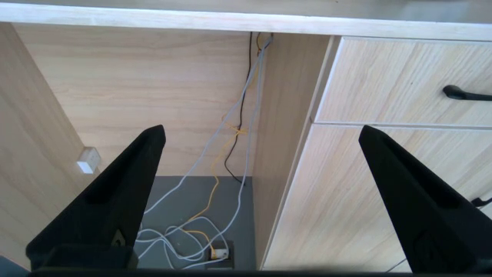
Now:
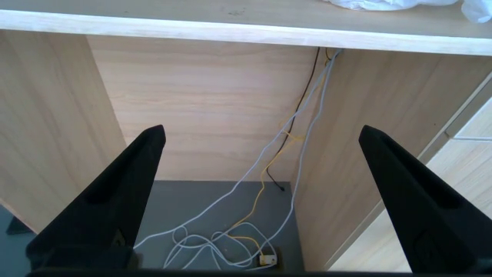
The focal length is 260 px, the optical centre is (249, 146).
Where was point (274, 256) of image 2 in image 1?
[226, 250]
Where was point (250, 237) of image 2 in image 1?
[201, 231]
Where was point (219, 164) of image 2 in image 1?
[177, 158]
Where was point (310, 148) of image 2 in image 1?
[259, 141]
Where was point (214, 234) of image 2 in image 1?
[168, 228]
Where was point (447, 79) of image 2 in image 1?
[311, 63]
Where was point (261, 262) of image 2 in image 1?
[212, 256]
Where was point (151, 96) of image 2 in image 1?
[95, 90]
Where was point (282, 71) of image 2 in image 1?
[221, 64]
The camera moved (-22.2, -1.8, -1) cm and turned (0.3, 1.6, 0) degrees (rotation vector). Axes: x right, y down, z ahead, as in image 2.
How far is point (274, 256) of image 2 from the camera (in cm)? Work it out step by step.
Match in image 1: (226, 250)
Lens distortion: small
With the camera's turn undone = (226, 250) rotated by (-0.3, -1.6, 0) degrees = (219, 252)
Parallax in x = 219 - 274 = -55 px
Pixels from centre = 219 - 249 = -30 px
Depth = (focal length * move right - pixels from centre * move ahead) / parallax = (260 * (-22.2) - (-30) * (-1)) / (-55) = (-5772 - 30) / (-55) = -5802 / (-55) = 105.5 cm
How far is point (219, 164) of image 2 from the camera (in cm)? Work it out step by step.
Match in image 1: (177, 158)
Lens distortion: small
With the camera's turn undone = (177, 158) rotated by (-0.3, -1.6, 0) degrees = (169, 159)
Parallax in x = 169 - 219 = -50 px
Pixels from centre = 169 - 249 = -80 px
Depth = (focal length * move right - pixels from centre * move ahead) / parallax = (260 * (-22.2) - (-80) * (-1)) / (-50) = (-5772 - 80) / (-50) = -5852 / (-50) = 117.0 cm
